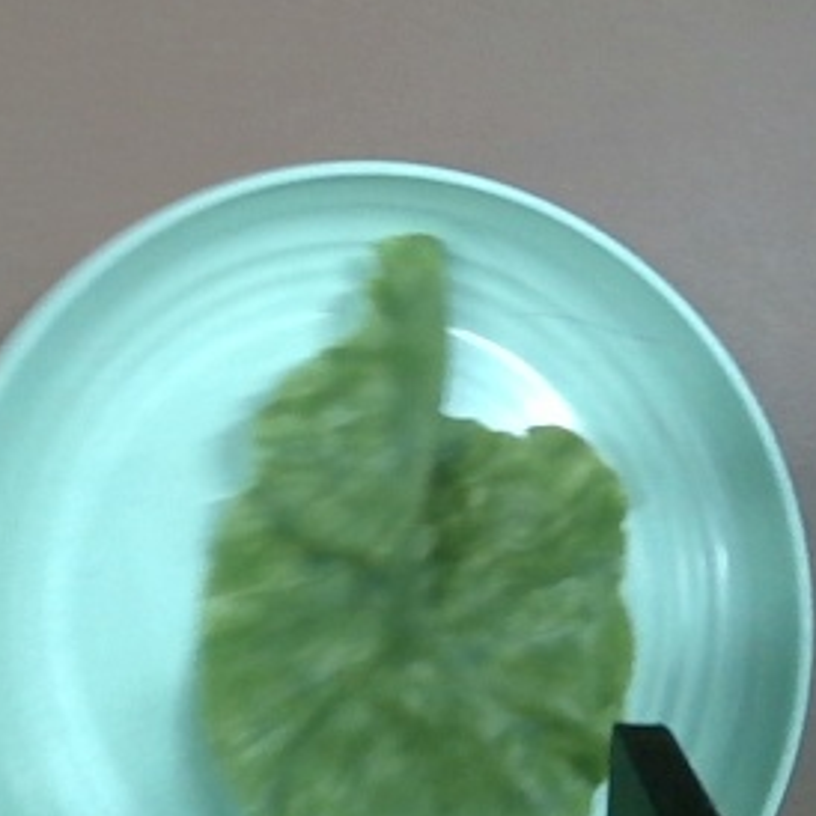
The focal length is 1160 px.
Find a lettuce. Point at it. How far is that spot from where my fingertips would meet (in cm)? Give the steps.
Where the fingertips would meet: pixel (270, 777), depth ≈ 16.4 cm
Lettuce: pixel (415, 626), depth ≈ 25.9 cm
Ahead = object depth - fingertip depth = 25.9 - 16.4 = 9.5 cm
Right of the fingertips ≈ 2.7 cm
Down from the fingertips ≈ 0.2 cm
Distance = √(ahead² + right² + down²) = √(9.5² + 2.7² + 0.2²) = 9.9 cm
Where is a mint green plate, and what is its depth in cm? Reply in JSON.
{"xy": [90, 460], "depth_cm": 25.9}
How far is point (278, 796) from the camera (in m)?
0.249
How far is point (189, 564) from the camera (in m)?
0.260
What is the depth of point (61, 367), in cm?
25.5
